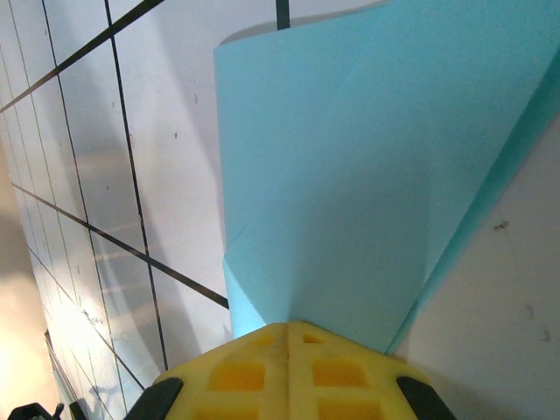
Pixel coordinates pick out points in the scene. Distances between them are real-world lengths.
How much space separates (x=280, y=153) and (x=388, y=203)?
30 millimetres

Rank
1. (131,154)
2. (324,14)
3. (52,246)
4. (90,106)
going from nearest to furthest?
(324,14), (131,154), (90,106), (52,246)

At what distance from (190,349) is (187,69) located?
114 millimetres

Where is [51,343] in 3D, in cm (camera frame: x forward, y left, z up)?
(61.2, 40.9, -23.2)

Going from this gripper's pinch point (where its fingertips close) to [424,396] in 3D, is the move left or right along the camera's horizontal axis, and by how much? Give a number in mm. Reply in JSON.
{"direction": "right", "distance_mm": 22}

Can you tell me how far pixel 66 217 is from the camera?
28.2 cm

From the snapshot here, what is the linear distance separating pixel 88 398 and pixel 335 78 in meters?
0.49

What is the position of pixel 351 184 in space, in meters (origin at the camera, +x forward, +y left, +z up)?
(0.071, -0.015, 0.006)

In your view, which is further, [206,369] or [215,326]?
[215,326]

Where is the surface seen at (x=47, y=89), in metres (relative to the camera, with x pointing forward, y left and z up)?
(0.239, 0.162, 0.087)

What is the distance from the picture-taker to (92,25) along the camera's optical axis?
154 mm

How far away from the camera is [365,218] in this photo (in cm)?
7.0

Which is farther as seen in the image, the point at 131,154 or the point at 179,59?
the point at 131,154

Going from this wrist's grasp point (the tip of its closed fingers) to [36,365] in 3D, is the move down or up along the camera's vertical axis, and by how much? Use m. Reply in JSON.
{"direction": "down", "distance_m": 0.255}

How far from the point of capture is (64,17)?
0.18m

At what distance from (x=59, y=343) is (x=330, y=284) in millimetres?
570

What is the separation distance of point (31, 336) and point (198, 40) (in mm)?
752

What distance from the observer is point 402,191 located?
6.3cm

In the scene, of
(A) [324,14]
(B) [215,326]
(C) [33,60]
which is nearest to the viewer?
(A) [324,14]

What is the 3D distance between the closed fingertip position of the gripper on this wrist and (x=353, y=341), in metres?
0.02

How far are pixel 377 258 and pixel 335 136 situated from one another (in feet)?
0.09

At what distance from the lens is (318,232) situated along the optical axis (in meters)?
0.08

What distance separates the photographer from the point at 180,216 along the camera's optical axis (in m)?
0.13

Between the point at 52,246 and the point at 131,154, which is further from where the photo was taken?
the point at 52,246

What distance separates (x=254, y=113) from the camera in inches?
3.44

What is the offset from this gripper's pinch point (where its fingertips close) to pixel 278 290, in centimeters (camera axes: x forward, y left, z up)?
(0.2, 0.2, 1.3)

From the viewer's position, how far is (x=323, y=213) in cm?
7.8
